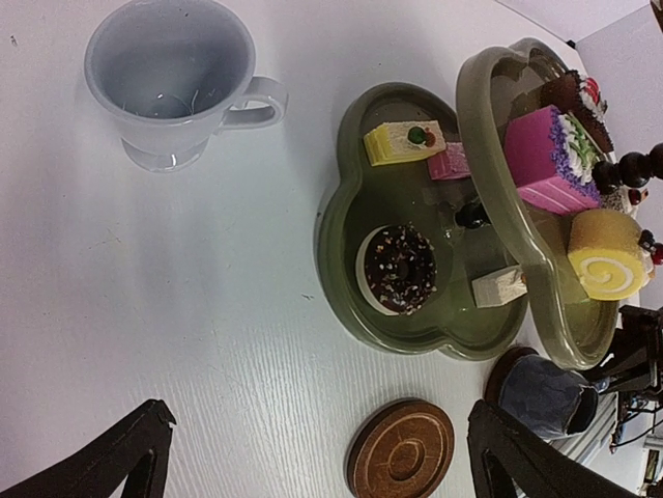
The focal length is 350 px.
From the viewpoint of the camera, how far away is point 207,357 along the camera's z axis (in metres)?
0.220

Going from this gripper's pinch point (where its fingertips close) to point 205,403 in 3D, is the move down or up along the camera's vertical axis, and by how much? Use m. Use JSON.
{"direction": "down", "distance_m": 0.055}

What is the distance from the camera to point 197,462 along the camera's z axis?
0.203 meters

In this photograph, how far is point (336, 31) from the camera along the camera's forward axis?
0.307 m

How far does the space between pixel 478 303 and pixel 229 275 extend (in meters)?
0.232

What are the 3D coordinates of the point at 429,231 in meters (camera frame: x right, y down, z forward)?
(0.097, -0.010, 0.308)

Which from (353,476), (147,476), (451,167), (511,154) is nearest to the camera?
(147,476)

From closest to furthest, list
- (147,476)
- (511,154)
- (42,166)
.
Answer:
(147,476)
(511,154)
(42,166)

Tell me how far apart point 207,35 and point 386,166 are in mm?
184

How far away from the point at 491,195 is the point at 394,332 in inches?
6.17

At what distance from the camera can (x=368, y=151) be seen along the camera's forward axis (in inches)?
11.37

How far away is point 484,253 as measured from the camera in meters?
0.335

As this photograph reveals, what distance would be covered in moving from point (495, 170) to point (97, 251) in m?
0.234

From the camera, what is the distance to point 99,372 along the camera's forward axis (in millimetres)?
188

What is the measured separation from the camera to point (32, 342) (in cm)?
17.1

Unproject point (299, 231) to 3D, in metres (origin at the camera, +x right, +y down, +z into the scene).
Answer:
(-0.016, -0.008, 0.261)

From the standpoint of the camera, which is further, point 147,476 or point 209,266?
point 209,266

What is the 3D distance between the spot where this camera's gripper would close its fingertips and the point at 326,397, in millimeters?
169

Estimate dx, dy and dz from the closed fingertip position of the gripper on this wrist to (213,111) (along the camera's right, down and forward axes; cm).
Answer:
(-4.9, -11.3, 5.7)

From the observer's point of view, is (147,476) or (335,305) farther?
(335,305)

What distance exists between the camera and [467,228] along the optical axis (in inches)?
11.79

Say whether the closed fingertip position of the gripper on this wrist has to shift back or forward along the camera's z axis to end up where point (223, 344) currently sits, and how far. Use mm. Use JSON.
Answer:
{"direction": "forward", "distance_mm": 133}

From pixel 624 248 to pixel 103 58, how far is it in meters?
0.298

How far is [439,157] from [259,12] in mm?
213

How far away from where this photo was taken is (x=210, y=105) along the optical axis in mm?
185

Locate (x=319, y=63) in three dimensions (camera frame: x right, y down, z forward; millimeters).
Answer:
(-2, -162, 293)

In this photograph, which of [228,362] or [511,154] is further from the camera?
[228,362]
